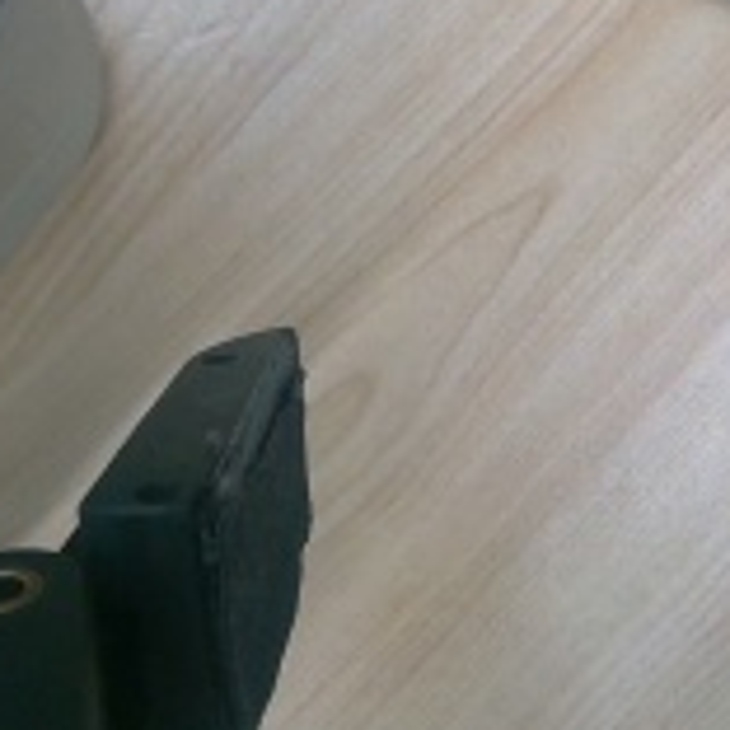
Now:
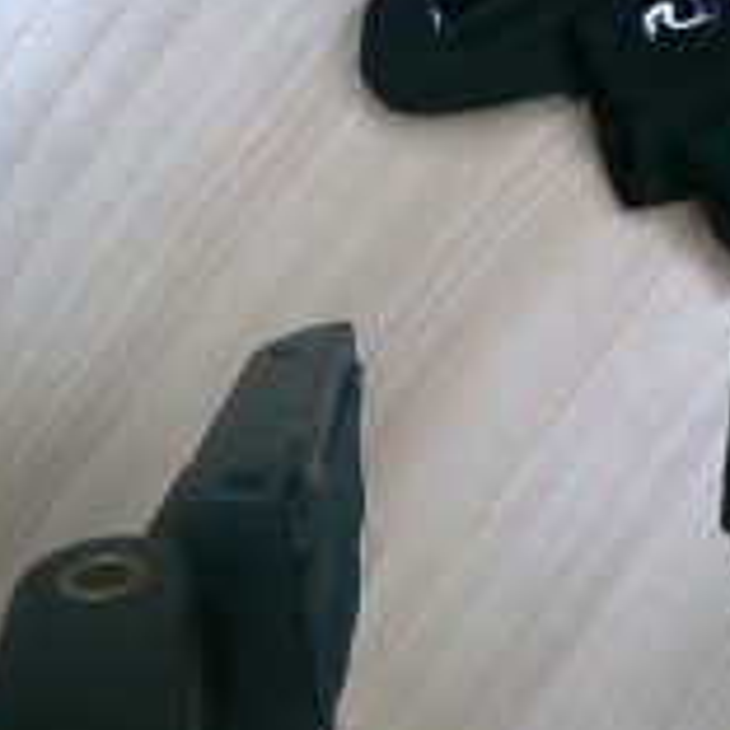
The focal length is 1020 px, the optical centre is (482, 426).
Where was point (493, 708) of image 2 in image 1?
[642, 371]
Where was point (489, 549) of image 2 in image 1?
[654, 217]
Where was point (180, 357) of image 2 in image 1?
out of view
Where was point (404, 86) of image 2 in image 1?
out of view
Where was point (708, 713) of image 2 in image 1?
out of view
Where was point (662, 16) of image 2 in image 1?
out of view
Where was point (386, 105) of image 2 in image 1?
out of view
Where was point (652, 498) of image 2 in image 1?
out of view
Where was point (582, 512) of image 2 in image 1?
out of view
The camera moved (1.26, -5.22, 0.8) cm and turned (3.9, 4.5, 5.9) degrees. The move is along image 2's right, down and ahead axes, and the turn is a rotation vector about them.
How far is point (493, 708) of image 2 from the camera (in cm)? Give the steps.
In image 1: (642, 371)
Lens distortion: small
Without the rotation = (642, 371) rotated by (-3.9, -4.5, -5.9) degrees = (558, 429)
Disparity in y = 429 − 708 = -279 px
Pixels from centre = 429 − 426 = 3 px
Depth = (focal length × move down − pixels from centre × move ahead) / disparity = (1020 × (-5.22) − 3 × 0.8) / (-279) = (-5324.4 − 2.4) / (-279) = -5326.8 / (-279) = 19.1 cm
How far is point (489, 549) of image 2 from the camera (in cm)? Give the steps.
In image 1: (654, 217)
Lens distortion: small
Without the rotation = (654, 217) rotated by (-3.9, -4.5, -5.9) degrees = (553, 278)
Disparity in y = 278 − 549 = -271 px
Pixels from centre = 278 − 426 = -148 px
Depth = (focal length × move down − pixels from centre × move ahead) / disparity = (1020 × (-5.22) − (-148) × 0.8) / (-271) = (-5324.4 − (-118.4)) / (-271) = -5206 / (-271) = 19.2 cm
